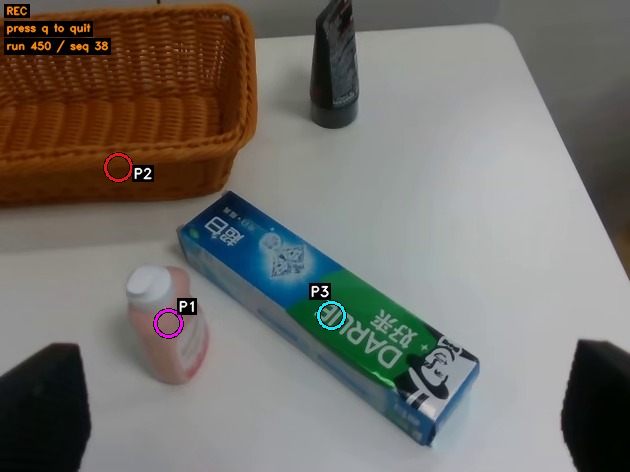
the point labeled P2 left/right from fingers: Left by 15.4cm
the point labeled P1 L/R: Left
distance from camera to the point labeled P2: 46.2cm
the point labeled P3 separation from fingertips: 29.3cm
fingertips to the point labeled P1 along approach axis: 22.2cm
